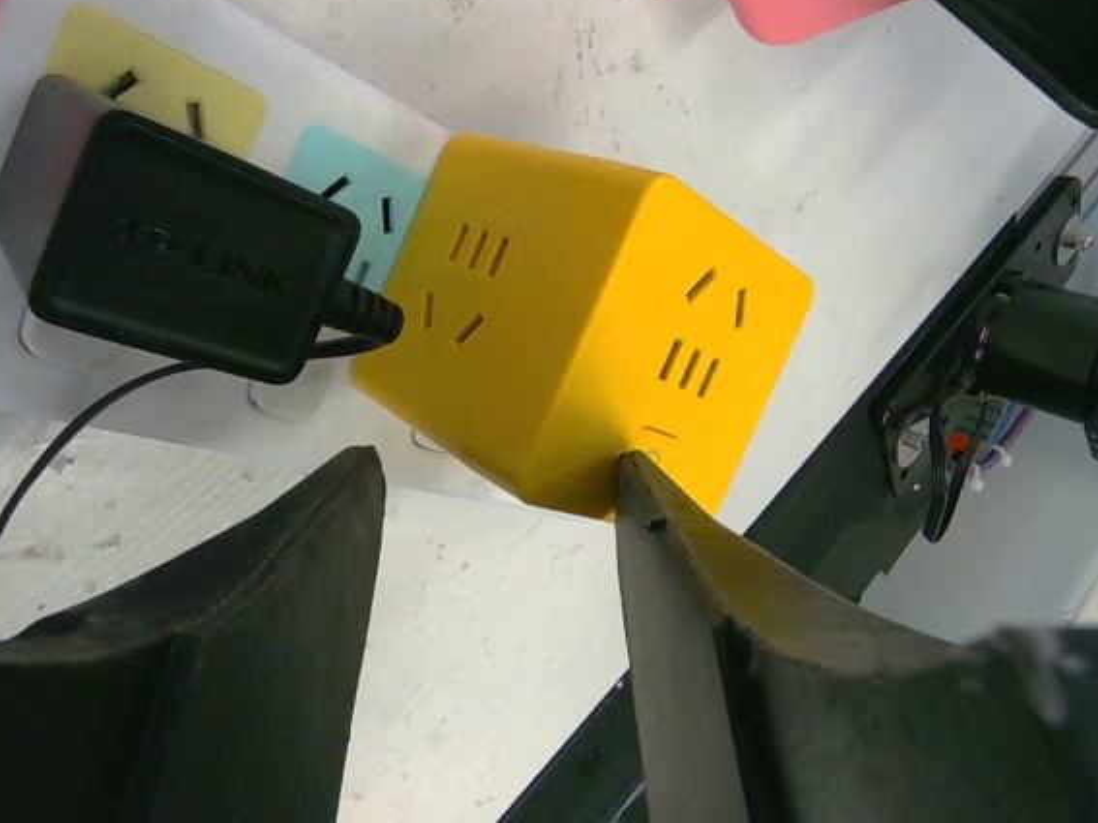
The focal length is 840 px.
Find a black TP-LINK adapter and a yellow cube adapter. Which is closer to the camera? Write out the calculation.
Black TP-LINK adapter: at (175, 252), depth ≈ 9.9 cm
Yellow cube adapter: at (603, 308), depth ≈ 13.4 cm
Compare the depths: 9.9 < 13.4
Closer: black TP-LINK adapter
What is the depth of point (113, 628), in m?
0.072
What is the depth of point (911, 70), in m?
0.326
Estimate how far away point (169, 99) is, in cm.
13.8
